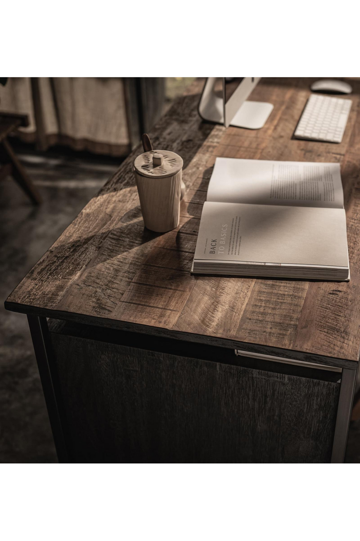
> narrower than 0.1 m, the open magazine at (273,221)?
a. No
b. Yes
a. No
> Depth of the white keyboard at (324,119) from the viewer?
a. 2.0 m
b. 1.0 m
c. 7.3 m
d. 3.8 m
a. 2.0 m
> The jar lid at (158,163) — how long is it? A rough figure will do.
0.1 m
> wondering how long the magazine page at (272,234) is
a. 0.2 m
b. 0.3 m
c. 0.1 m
b. 0.3 m
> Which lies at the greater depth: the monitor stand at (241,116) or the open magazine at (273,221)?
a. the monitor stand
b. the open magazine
a. the monitor stand
